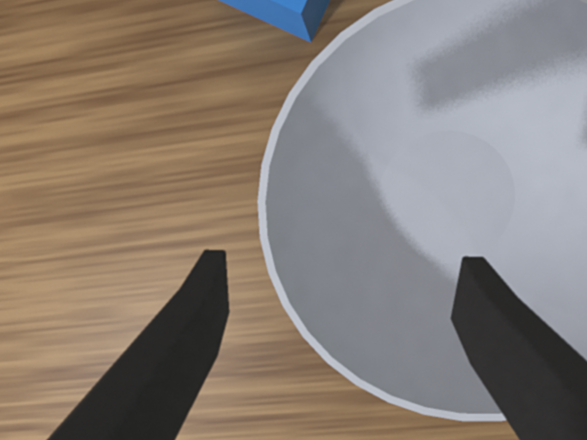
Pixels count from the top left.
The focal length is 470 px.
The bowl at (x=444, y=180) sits 8.9 inches from the camera.
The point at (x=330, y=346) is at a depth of 7.4 inches.
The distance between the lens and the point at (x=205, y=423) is 10.3 inches.
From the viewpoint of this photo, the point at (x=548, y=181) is 8.5 inches away.
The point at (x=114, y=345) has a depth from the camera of 10.4 inches.
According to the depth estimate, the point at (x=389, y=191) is 9.1 inches from the camera.
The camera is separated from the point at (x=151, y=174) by 9.8 inches.
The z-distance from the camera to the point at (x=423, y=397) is 7.3 inches.
